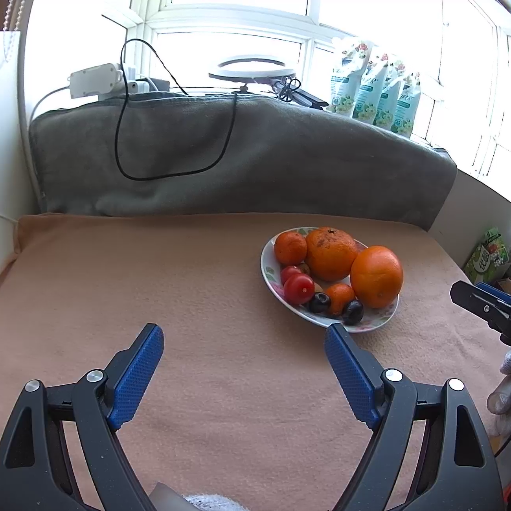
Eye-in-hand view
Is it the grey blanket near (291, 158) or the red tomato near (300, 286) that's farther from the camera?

the grey blanket

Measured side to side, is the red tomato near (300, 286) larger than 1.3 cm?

yes

